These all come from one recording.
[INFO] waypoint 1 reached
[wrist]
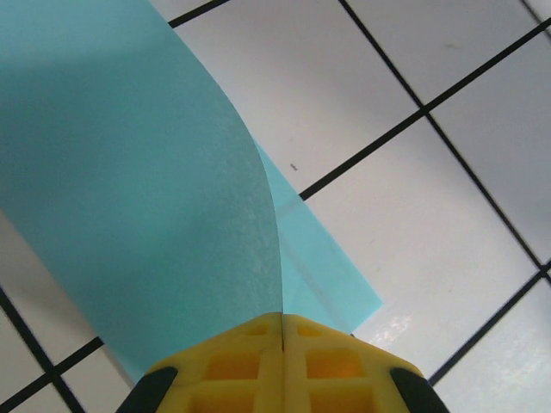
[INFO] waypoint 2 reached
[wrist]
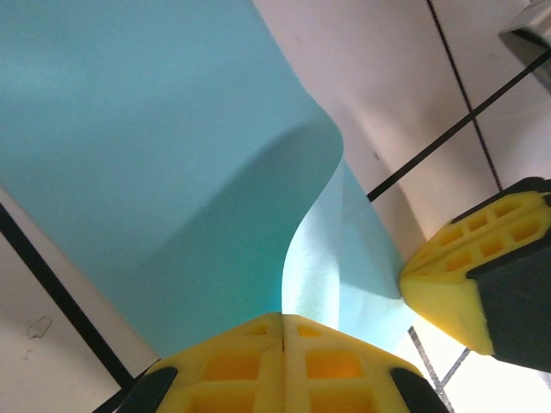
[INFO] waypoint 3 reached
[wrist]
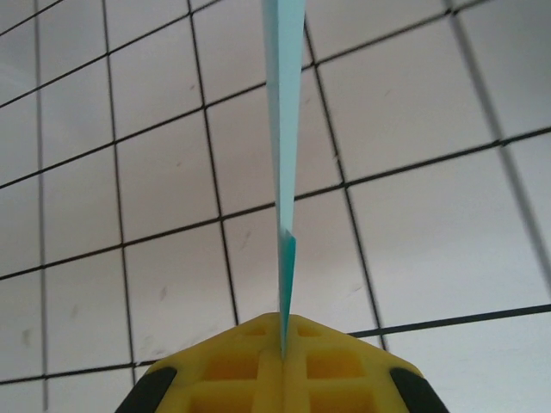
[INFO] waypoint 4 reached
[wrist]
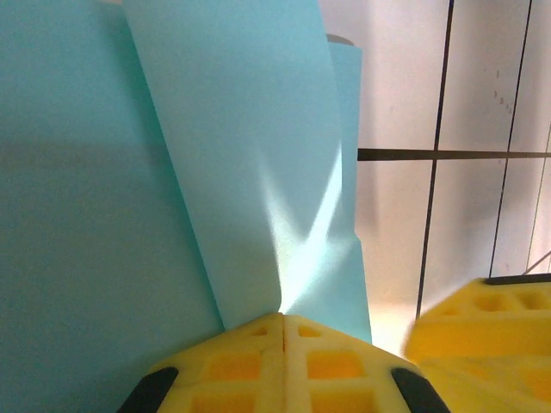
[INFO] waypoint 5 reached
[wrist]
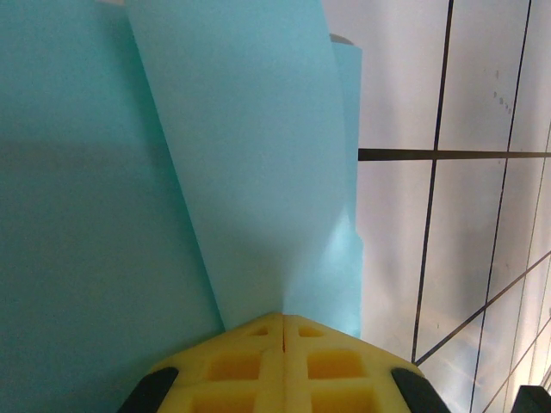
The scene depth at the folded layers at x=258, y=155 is 8 centimeters.
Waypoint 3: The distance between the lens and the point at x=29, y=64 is 39 centimeters.
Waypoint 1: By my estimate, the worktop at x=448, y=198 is 17 centimeters from the camera.
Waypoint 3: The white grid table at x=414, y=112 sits 23 centimeters from the camera.
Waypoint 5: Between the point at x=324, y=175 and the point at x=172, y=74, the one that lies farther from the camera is the point at x=324, y=175.
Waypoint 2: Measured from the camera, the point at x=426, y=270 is 14 centimeters away.
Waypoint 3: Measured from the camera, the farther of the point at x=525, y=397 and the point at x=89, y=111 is the point at x=89, y=111.
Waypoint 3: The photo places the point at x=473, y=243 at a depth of 21 centimeters.
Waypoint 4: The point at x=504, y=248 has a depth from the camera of 23 centimeters.
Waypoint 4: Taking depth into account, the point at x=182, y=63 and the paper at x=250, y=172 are 3 centimeters apart.
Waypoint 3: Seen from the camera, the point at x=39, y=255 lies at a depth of 33 centimeters.
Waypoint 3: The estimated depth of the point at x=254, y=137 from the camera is 27 centimeters.
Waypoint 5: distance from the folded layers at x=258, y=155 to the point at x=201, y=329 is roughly 4 centimeters
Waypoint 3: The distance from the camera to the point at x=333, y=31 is 26 centimeters.
